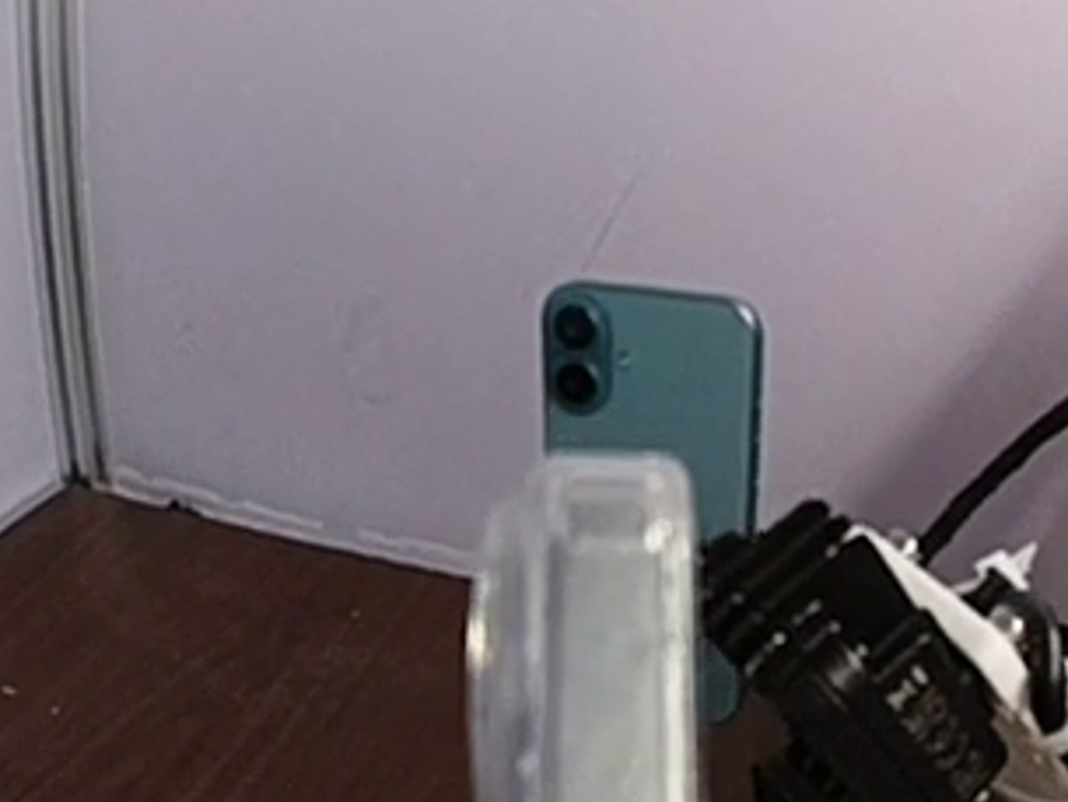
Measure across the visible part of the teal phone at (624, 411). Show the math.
True size ≈ 6.9 cm
Edges: (544, 409), (758, 417)
Apparent size = √((758 - 544)² + (417 - 409)²) = 214 px
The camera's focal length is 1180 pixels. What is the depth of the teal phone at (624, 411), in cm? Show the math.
Distance from the camera = focal length × true size / apparent size = 1180 × 6.9 / 214 = 38.0 cm
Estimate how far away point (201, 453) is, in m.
0.86
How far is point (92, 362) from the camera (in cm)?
84.5
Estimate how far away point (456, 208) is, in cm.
71.7
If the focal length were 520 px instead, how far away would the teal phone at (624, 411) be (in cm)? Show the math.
Distance from the camera = focal length × true size / apparent size = 520 × 6.9 / 214 = 16.8 cm
